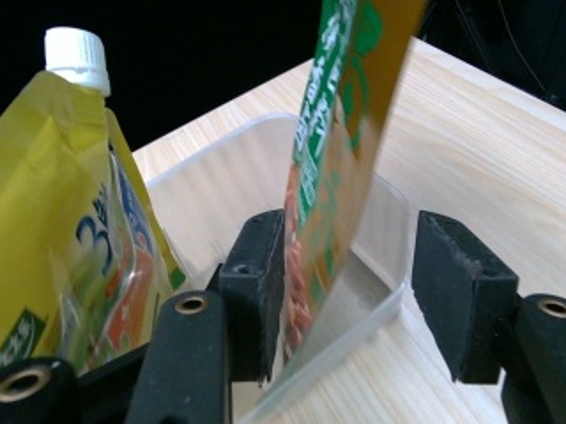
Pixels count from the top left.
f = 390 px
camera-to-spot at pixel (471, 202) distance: 29.3 centimetres
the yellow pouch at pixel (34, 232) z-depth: 11.3 centimetres
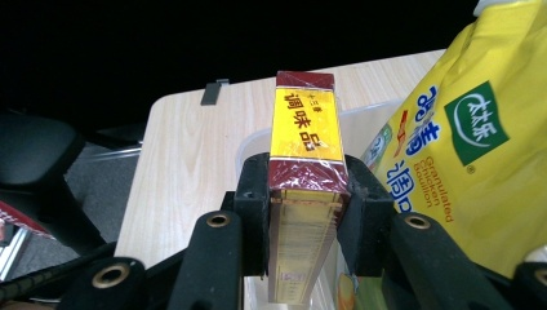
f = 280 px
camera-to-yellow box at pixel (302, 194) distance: 7.8 centimetres
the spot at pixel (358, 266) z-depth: 7.7 centimetres
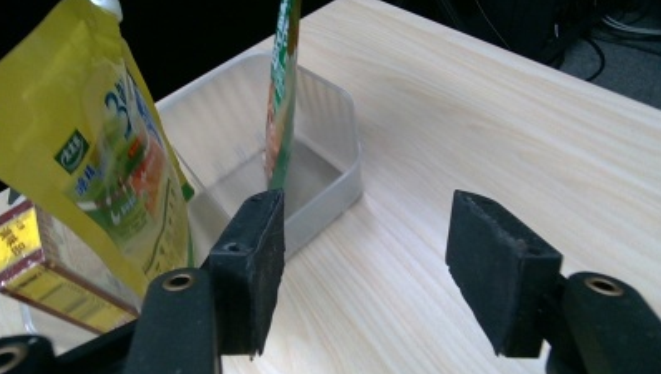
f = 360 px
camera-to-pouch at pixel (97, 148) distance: 16.4 centimetres
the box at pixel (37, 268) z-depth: 17.1 centimetres
